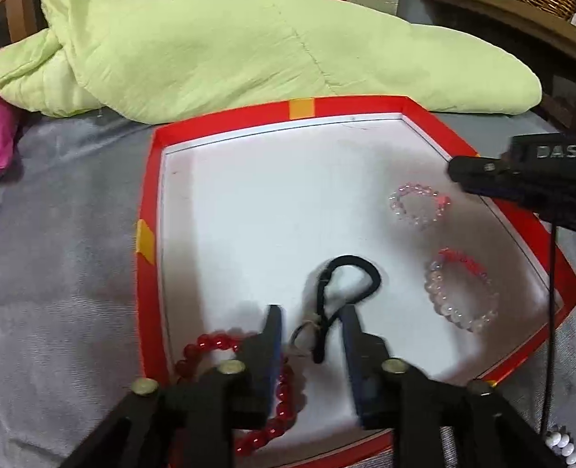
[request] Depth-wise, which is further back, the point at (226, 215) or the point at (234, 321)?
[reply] point at (226, 215)
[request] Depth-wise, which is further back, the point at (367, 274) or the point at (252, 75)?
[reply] point at (252, 75)
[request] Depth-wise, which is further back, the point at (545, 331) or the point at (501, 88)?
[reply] point at (501, 88)
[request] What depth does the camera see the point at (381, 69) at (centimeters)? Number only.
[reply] 28.6
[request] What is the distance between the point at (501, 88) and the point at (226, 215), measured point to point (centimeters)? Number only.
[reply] 42.8
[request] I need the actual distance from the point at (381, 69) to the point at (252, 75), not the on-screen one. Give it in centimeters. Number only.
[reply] 15.2
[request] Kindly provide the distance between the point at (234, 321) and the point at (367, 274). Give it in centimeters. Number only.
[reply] 8.1
